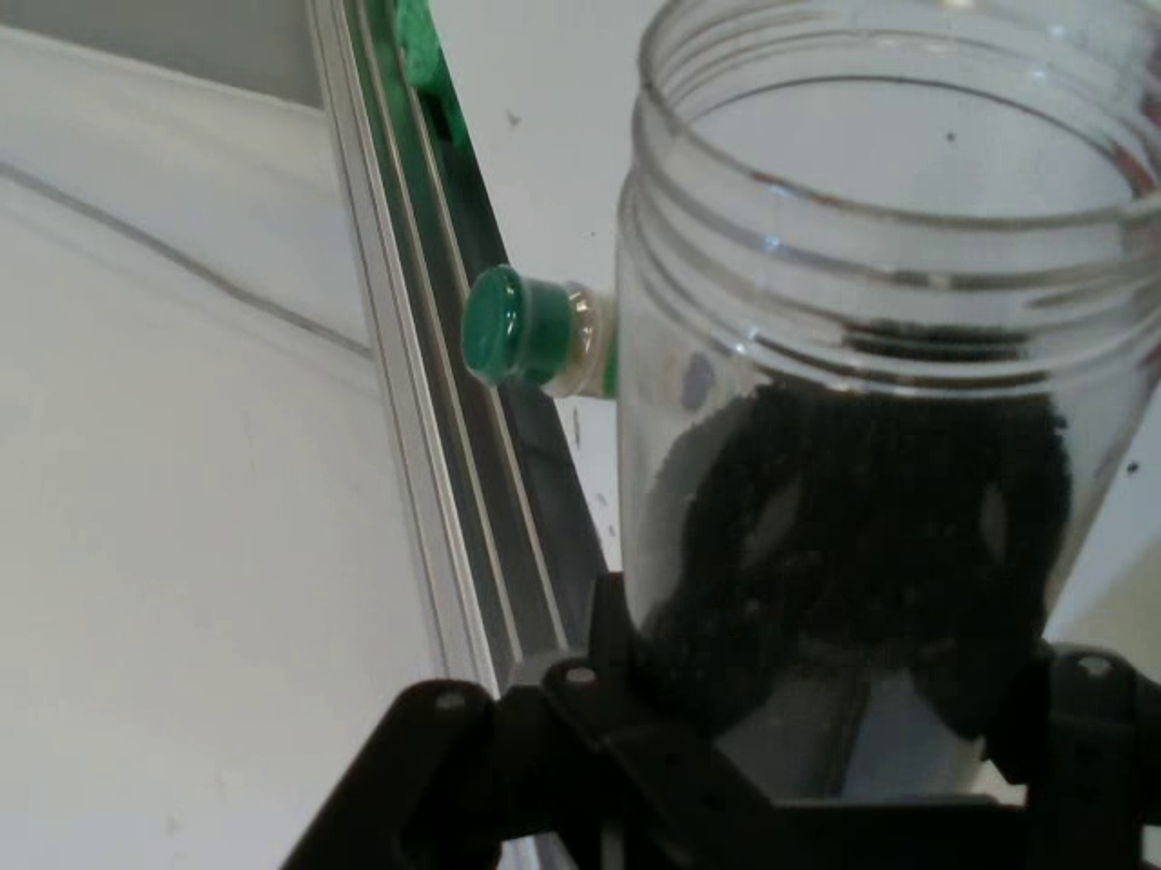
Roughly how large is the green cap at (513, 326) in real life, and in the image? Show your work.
True span ~ 3.7 cm
Endpoints: (463, 326), (572, 326)
Span in the image = 572 - 463 = 109 px
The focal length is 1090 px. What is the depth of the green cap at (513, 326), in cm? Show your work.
Depth = focal length * true span / span in the image = 1090 * 3.7 / 109 = 37.0 cm
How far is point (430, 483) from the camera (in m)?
0.631
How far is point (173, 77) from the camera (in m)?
0.842
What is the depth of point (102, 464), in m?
0.615
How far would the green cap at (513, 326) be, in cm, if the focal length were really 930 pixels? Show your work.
Depth = focal length * true span / span in the image = 930 * 3.7 / 109 = 31.6 cm
